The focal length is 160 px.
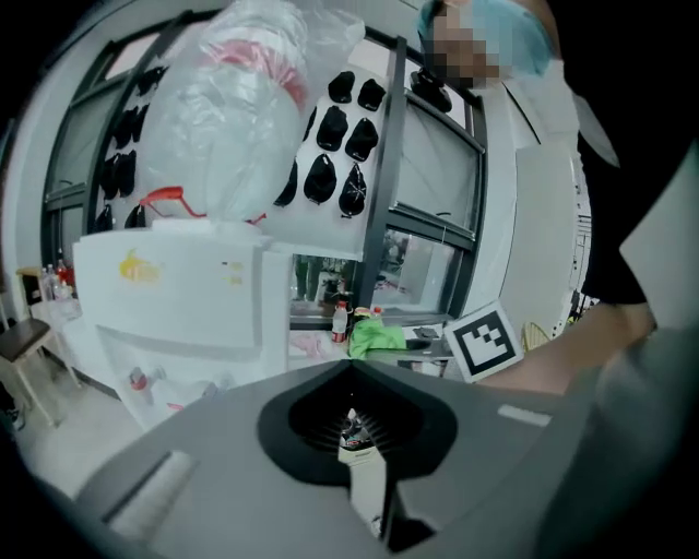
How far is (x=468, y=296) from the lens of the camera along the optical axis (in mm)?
1156

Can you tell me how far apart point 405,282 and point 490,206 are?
3.009 feet

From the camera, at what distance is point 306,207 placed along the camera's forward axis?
29.02 inches

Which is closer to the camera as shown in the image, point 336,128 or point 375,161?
point 336,128

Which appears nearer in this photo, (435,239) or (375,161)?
(375,161)

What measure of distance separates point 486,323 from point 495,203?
1403 mm

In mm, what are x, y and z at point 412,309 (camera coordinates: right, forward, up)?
(481, 1198, -239)

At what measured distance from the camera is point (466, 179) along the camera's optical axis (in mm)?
973

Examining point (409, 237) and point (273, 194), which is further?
point (409, 237)

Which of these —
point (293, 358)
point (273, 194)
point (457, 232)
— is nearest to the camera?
point (273, 194)

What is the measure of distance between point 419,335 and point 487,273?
2.305 ft

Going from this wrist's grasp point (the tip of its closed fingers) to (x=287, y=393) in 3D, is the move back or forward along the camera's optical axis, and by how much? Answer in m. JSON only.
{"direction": "back", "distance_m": 0.049}

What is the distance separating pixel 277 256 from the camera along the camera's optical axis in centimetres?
13.3

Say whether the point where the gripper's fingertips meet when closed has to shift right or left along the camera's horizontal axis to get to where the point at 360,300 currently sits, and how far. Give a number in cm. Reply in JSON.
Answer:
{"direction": "right", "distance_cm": 5.2}

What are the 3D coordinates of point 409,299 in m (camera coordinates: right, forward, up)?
(0.437, 1.159, -0.157)

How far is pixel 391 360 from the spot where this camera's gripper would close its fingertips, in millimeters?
120

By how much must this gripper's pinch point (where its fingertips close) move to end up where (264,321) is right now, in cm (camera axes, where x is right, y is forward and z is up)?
(-8.6, 3.1, 1.3)

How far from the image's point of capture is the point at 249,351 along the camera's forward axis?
0.149 metres

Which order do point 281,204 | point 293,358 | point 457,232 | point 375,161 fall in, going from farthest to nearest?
point 457,232 → point 375,161 → point 281,204 → point 293,358

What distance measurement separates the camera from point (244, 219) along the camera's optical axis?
0.224 meters

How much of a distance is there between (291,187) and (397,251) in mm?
697

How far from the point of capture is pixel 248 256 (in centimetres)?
12.0

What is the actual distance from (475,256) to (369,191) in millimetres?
951

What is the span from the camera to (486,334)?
131 millimetres

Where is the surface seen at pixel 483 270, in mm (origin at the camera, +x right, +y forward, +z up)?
(1014, 1045, 61)

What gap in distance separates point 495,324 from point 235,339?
0.822ft

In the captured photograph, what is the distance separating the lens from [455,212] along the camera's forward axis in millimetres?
997
